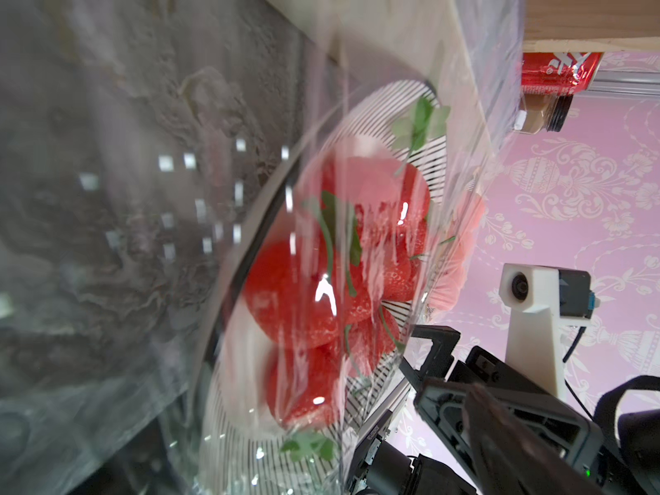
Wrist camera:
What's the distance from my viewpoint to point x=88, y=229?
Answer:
approx. 70mm
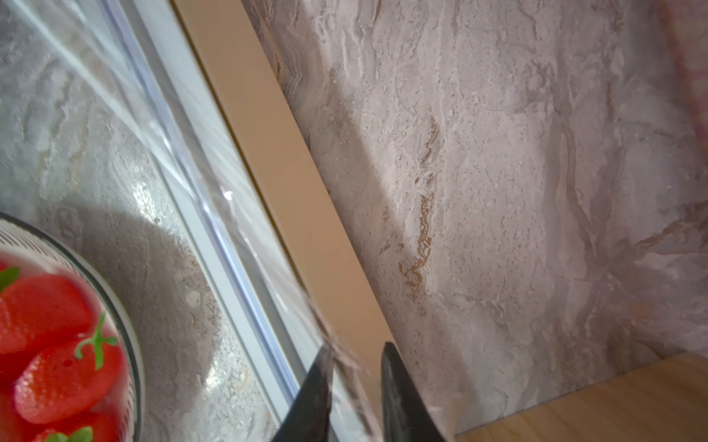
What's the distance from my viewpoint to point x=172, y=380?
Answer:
approx. 171mm
